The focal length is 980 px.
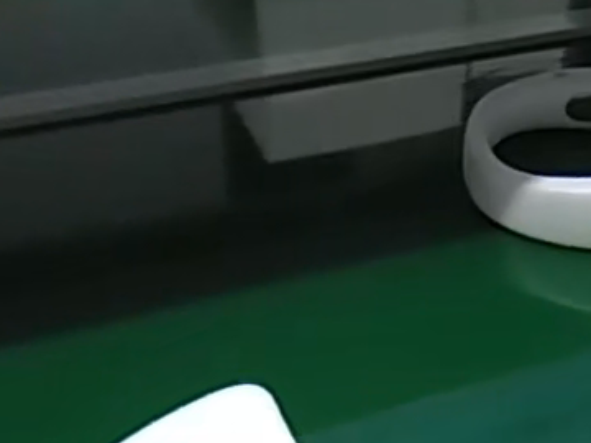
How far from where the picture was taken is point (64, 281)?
7.617 ft

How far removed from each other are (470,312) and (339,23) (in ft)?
4.200

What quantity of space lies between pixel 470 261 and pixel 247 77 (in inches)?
13.87

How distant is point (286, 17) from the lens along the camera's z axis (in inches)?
70.32

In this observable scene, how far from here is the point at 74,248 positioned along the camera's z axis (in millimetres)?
2313

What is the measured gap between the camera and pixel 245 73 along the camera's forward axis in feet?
3.001

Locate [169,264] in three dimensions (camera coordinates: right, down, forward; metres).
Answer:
(-0.291, 0.102, 2.382)

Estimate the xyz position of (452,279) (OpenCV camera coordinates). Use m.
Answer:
(0.103, 0.038, 0.635)

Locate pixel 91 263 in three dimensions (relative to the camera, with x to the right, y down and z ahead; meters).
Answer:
(-0.457, 0.094, 2.315)

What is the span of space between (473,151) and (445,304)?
123mm

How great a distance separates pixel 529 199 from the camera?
635 mm

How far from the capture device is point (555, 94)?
2.456ft

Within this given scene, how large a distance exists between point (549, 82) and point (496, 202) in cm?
15.2

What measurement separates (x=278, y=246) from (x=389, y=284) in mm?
1784

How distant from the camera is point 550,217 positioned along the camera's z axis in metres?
0.633

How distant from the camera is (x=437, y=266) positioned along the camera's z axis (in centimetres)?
64.6

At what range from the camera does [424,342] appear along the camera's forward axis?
0.606 m
